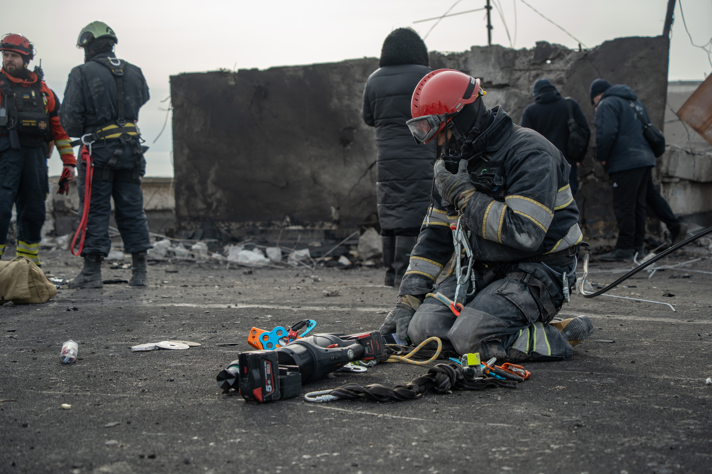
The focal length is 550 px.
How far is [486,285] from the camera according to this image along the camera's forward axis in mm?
2811

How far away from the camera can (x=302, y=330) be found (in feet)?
8.61

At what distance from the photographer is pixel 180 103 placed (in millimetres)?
8672

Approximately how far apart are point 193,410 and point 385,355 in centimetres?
92

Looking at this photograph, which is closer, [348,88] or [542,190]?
[542,190]

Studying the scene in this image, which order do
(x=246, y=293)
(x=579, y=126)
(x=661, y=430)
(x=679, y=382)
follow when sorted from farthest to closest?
(x=579, y=126), (x=246, y=293), (x=679, y=382), (x=661, y=430)

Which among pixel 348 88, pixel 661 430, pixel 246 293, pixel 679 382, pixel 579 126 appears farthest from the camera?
pixel 348 88

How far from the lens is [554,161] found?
2539 millimetres

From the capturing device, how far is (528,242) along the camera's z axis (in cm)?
244

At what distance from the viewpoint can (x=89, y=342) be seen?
3.03m

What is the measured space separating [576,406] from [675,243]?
6.46m

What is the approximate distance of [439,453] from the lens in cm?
153

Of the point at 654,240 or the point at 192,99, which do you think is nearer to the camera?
the point at 654,240

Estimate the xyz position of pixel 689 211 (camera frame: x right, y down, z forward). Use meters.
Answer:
(4.96, -0.38, 8.20)

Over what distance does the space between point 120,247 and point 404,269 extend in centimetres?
564

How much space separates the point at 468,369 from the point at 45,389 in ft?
5.51

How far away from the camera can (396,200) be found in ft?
15.8

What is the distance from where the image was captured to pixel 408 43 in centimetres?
486

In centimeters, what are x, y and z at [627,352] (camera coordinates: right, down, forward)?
(133, 57, 271)

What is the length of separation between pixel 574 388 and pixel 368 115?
3553 mm

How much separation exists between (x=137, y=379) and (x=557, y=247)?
2.00m

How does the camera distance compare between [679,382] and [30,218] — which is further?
[30,218]

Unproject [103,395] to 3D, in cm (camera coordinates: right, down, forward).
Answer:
(-97, 61, 212)
